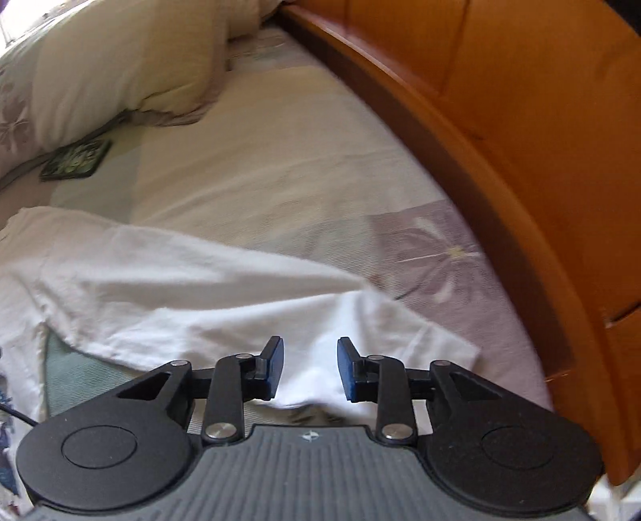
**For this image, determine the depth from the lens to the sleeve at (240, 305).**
I'd say 9.2 in.

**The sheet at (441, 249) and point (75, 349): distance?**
Close to 14.4 in.

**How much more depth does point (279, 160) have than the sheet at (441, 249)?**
The gap is 2.4 in.

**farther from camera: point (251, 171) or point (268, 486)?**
Point (251, 171), it's more distant.

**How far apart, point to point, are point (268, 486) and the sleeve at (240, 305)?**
roughly 7.8 in

